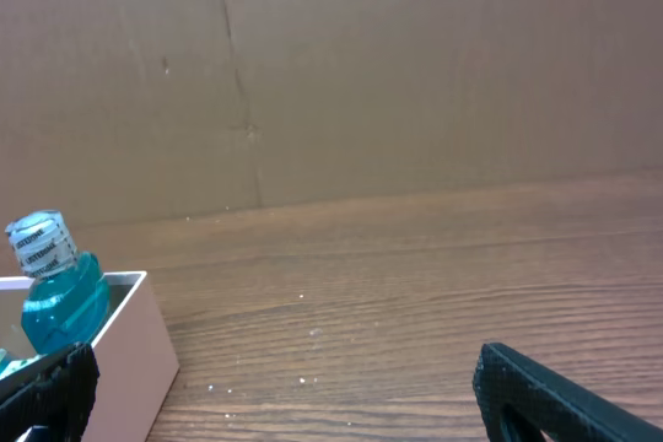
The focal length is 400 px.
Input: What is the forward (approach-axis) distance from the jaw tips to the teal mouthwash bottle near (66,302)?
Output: 5.0 inches in the pointing direction.
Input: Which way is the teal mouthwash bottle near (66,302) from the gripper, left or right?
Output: The teal mouthwash bottle near (66,302)? left.
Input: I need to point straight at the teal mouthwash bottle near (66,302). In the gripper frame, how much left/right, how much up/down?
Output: It's 5.2 inches left and 3.0 inches down in the gripper's frame.
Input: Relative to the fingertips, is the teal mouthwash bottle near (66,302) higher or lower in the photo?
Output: In the photo, the teal mouthwash bottle near (66,302) appears higher than the fingertips.
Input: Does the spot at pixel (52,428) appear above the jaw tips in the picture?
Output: No.
